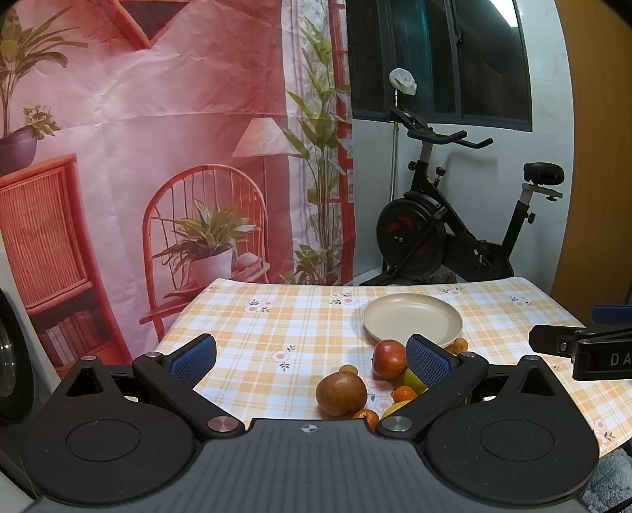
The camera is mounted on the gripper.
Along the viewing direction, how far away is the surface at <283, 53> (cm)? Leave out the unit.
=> 78.8
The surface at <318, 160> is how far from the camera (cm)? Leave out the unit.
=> 104.9
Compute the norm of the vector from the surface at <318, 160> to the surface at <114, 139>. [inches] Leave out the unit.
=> 28.4
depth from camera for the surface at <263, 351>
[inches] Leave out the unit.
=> 20.1
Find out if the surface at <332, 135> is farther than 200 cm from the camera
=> No.
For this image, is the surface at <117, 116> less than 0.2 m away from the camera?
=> No.
